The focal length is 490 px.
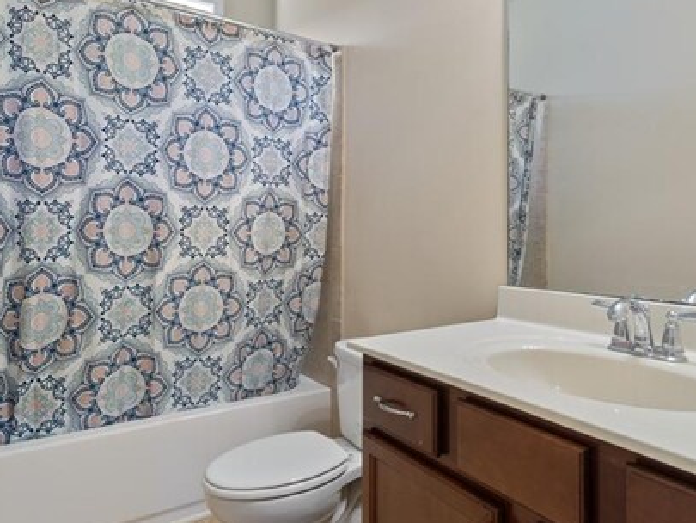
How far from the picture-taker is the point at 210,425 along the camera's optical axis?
192 cm

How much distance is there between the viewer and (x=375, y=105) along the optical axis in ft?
6.48

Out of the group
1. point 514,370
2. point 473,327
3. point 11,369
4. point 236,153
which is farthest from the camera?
point 236,153

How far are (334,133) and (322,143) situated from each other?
0.11 metres

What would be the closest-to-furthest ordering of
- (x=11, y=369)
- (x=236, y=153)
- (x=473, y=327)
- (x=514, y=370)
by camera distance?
(x=514, y=370), (x=473, y=327), (x=11, y=369), (x=236, y=153)

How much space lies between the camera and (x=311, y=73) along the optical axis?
2.12 meters

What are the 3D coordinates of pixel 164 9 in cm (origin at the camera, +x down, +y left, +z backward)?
(-93, 68, -177)

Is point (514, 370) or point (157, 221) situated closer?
point (514, 370)

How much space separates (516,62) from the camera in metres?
1.38

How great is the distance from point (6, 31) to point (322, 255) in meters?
1.38

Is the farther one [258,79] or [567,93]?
[258,79]

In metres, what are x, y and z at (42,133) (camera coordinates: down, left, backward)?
(-0.42, 1.01, -1.60)

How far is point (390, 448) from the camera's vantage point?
1.07m

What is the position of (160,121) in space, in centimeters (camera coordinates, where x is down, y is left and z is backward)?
(-52, 70, -180)

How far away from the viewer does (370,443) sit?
44.4 inches

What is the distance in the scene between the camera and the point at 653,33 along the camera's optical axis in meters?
1.09

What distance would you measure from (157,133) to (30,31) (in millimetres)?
482

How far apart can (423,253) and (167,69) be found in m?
1.17

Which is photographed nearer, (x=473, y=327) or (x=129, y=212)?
(x=473, y=327)

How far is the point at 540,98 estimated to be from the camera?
1.34 metres

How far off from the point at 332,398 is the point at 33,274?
1.26 metres

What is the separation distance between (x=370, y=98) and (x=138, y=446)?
5.24 ft

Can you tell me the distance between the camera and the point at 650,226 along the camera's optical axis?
1.12 m
